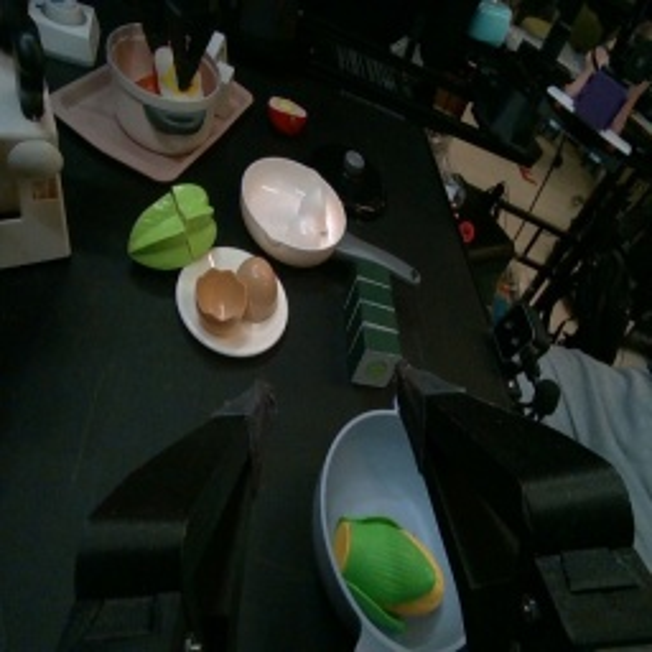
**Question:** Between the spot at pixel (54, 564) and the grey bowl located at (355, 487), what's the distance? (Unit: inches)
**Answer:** 7.3 inches

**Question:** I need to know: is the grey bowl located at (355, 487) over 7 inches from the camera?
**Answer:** yes

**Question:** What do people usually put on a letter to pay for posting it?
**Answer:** A postage stamp

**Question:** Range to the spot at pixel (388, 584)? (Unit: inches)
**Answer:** 9.5 inches

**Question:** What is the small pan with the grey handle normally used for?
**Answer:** It is normally used for cooking food on a stove.

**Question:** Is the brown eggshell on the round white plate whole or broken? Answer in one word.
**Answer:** Broken

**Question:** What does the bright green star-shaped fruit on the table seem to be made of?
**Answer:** It seems to be made of plastic, like a toy.

